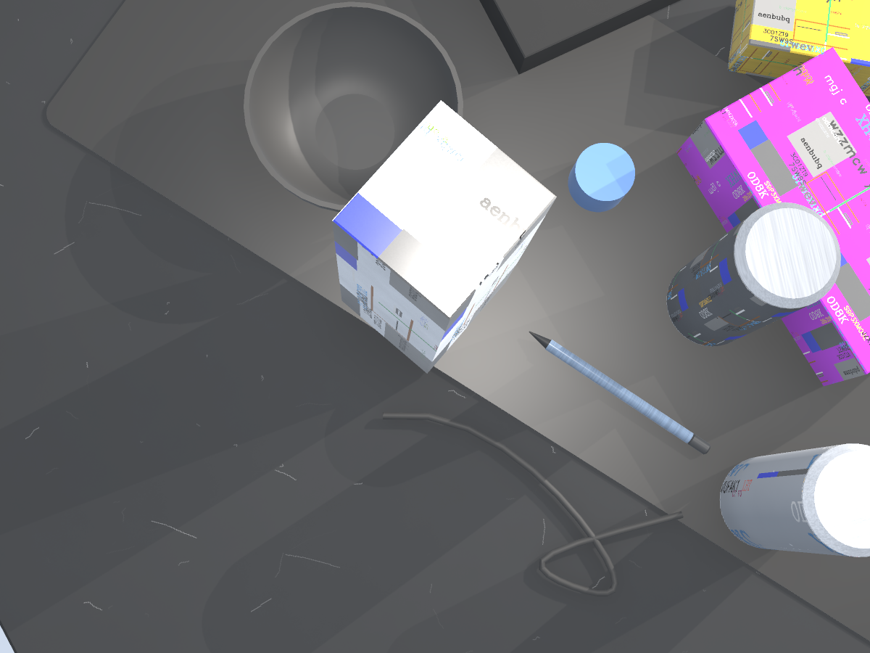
- depth to the pen at x=623, y=394: 65.5 centimeters
- the can at x=802, y=500 vs the cylinder at x=601, y=177 nearer camera: the can
- nearer to lens (pixel x=791, y=516 / pixel x=830, y=134): pixel x=791, y=516
- closer to camera (pixel x=479, y=158 vs pixel x=88, y=284): pixel x=479, y=158
- range to pixel x=843, y=281: 61.8 centimeters
- pixel x=75, y=339 camera distance: 65.0 centimeters
